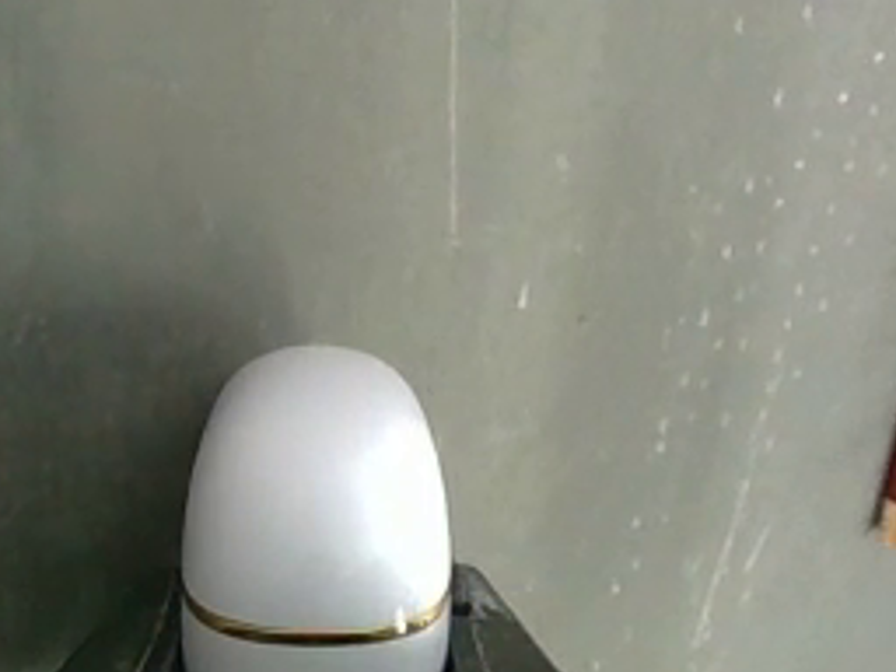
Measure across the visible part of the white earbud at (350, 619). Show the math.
Real size ~ 2.5 cm
Opposite edges: (183, 619), (446, 619)
Apparent size = 446 - 183 = 263 px
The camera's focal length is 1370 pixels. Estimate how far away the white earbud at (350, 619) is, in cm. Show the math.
Distance from the camera = focal length * real size / apparent size = 1370 * 2.5 / 263 = 13.0 cm
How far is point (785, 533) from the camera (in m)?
0.319
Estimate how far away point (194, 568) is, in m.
0.129
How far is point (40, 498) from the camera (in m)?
0.133
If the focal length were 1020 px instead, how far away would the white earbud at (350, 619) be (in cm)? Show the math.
Distance from the camera = focal length * real size / apparent size = 1020 * 2.5 / 263 = 9.7 cm
